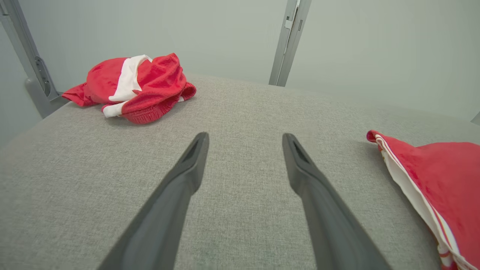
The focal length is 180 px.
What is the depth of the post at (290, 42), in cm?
65.1
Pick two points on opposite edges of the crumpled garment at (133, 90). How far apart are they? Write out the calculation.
True size ≈ 20.8 cm
Edge pixels: (66, 98), (191, 84)
Size in the image = √((191 − 66)² + (98 − 84)²) = 126 px
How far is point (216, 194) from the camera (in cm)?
19.3
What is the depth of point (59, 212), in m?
0.160
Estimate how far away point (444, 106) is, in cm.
78.3
